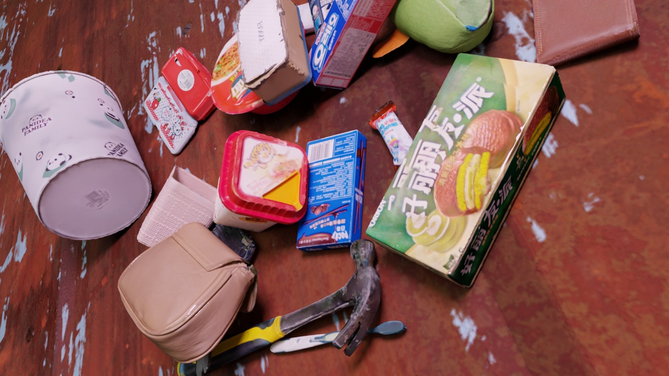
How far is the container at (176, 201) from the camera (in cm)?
73.4
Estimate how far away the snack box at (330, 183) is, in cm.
63.6
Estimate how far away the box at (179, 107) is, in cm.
92.9
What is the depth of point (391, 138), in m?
0.598
